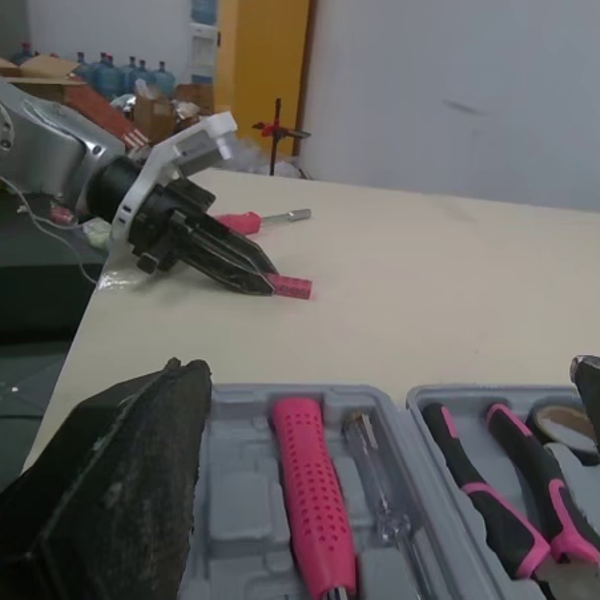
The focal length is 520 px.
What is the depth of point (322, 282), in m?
0.43
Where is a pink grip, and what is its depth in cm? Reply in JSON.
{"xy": [322, 540], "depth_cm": 18.5}
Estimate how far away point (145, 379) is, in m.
0.08
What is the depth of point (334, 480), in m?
0.21
